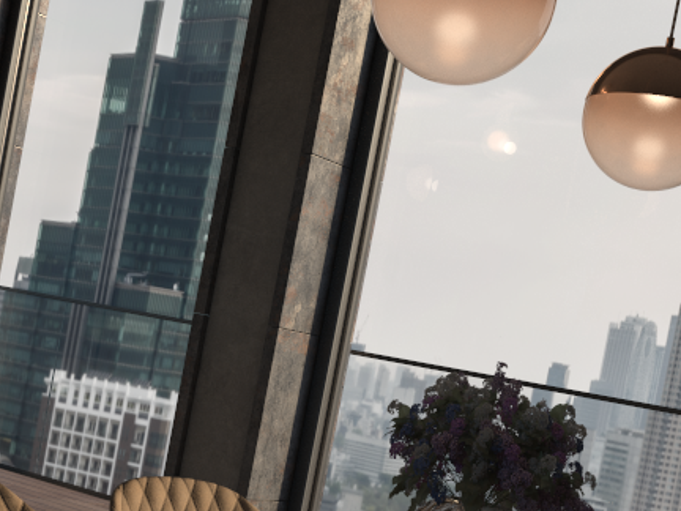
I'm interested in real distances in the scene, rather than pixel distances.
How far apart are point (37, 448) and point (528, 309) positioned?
7.37 feet

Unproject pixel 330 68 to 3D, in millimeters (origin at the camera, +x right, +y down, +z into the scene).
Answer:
(-39, -630, 4838)

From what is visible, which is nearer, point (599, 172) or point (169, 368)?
point (599, 172)

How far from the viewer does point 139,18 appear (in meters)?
5.74

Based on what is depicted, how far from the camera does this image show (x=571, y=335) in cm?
451

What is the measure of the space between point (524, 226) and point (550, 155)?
0.24 m

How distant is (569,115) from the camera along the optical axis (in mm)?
4648

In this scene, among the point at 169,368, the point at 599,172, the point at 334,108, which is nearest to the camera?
the point at 599,172

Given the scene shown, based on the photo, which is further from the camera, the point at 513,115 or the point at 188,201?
the point at 188,201

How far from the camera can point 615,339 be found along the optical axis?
4433 mm

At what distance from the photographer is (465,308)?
15.5ft

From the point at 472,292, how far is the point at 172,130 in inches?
59.5

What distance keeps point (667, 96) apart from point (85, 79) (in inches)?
154

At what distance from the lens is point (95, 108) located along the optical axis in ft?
19.0

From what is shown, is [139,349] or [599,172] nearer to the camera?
[599,172]

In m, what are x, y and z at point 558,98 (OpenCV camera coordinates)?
(0.70, -0.50, 4.68)

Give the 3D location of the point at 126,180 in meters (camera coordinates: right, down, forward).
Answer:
(-0.87, -0.30, 5.64)

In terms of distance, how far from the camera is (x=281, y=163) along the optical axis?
4.90 metres

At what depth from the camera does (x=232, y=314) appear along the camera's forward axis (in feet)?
16.1

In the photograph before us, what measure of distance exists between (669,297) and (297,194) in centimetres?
128

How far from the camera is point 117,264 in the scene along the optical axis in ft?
18.4

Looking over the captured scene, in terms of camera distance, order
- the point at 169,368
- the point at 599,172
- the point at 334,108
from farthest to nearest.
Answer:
the point at 169,368, the point at 334,108, the point at 599,172

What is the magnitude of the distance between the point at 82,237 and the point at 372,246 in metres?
1.40
